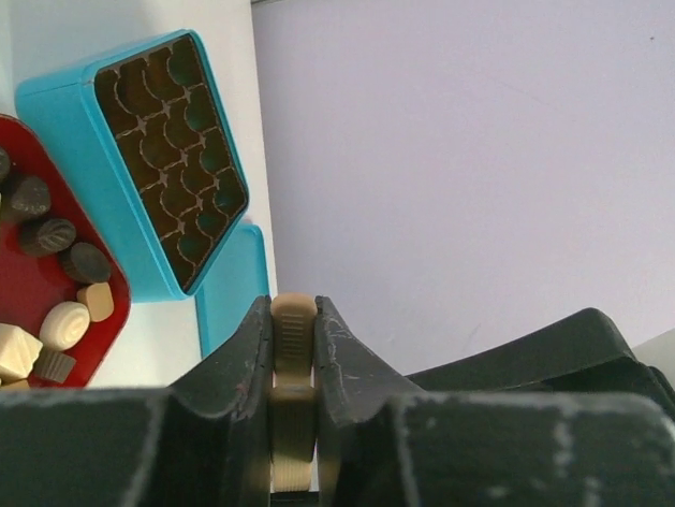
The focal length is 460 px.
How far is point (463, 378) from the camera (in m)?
0.162
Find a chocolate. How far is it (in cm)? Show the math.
Location: (45, 233)
Edges: (45, 220), (48, 255)
Apparent size = √((48 - 45)² + (255 - 220)²) = 35 px
Actual size ≈ 2.2 cm
Distance = focal length × actual size / apparent size = 460 × 2.2 / 35 = 28.9 cm
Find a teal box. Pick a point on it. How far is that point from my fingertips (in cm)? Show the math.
Where the fingertips would meet: pixel (294, 306), depth ≈ 14.9 cm
Teal box: pixel (121, 112), depth ≈ 32.6 cm
Ahead = object depth - fingertip depth = 32.6 - 14.9 = 17.7 cm
Right of the fingertips ≈ -12.5 cm
Down from the fingertips ≈ -11.6 cm
Total distance = √(ahead² + right² + down²) = √(17.7² + (-12.5)² + (-11.6)²) = 24.6 cm
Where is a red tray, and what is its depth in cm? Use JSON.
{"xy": [4, 287], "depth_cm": 27.0}
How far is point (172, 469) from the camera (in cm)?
3.8
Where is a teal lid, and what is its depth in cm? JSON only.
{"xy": [235, 281], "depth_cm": 57.8}
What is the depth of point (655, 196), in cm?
62.5
